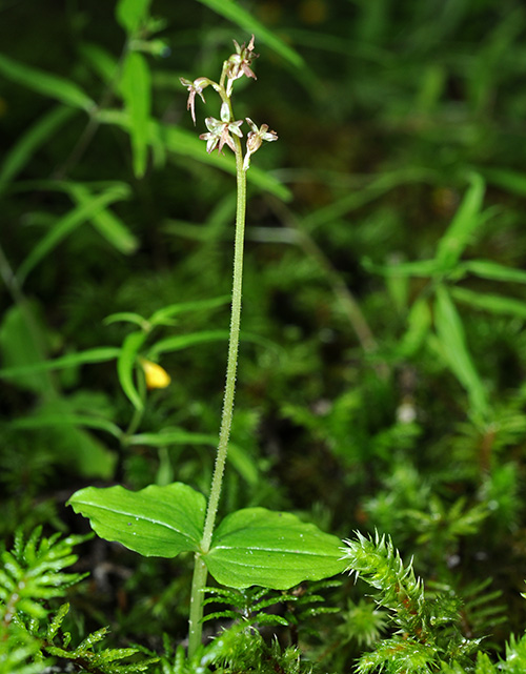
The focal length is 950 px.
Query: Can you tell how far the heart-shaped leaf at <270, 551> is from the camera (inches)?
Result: 5.5 in
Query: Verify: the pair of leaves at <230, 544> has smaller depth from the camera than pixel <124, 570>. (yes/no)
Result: yes
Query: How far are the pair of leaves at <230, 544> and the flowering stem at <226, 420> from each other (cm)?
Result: 1.9 cm
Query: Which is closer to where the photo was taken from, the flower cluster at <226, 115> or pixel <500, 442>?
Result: the flower cluster at <226, 115>
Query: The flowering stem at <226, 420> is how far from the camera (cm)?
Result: 13.7 cm
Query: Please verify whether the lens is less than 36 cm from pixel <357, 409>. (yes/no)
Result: yes
